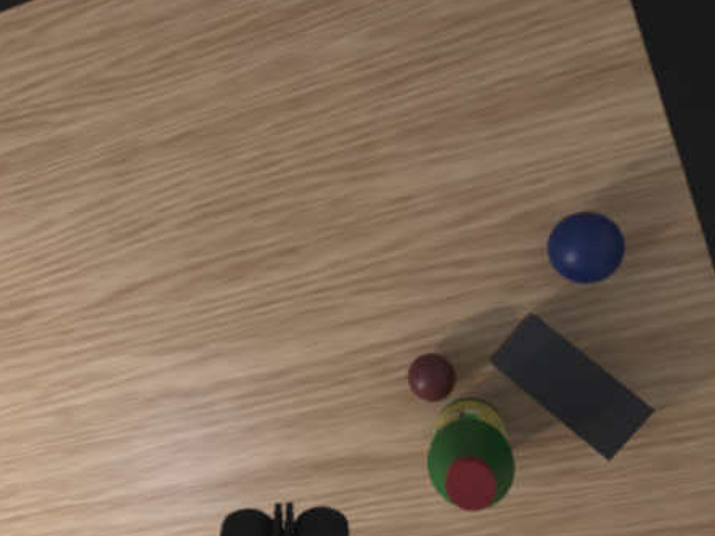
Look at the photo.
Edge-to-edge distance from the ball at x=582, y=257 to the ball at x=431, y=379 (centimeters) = 11.2
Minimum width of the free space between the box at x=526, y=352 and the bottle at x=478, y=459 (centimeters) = 3.0
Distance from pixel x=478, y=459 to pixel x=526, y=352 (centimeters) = 11.8
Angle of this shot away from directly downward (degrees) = 10
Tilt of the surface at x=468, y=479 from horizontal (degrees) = 0
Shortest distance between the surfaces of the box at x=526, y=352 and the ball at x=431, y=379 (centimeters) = 3.0
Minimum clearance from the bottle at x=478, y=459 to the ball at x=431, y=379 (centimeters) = 0.8
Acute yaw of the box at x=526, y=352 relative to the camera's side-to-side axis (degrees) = 40
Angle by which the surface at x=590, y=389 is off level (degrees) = 0
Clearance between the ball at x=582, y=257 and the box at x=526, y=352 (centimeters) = 3.8
